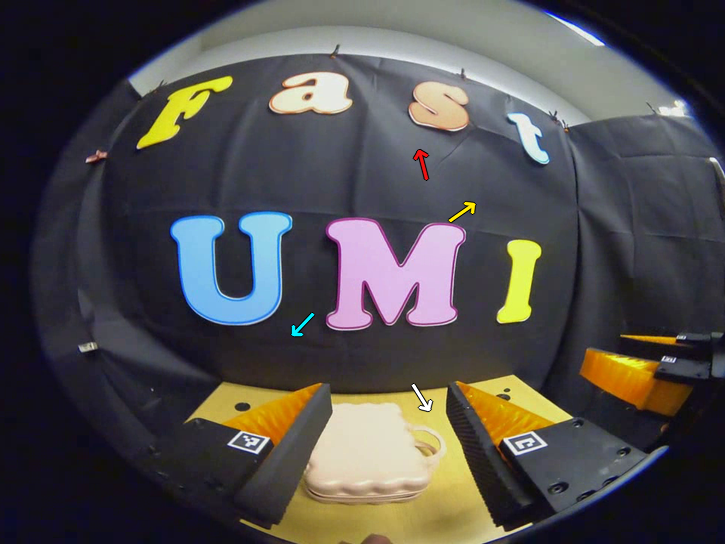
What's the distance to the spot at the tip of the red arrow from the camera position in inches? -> 21.5in
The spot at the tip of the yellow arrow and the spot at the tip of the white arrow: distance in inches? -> 27.9in
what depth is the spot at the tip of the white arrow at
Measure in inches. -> 24.5in
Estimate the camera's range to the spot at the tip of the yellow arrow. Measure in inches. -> 22.9in
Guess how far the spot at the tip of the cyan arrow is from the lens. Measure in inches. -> 23.3in
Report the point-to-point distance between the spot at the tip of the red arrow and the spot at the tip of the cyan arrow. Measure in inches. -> 24.8in
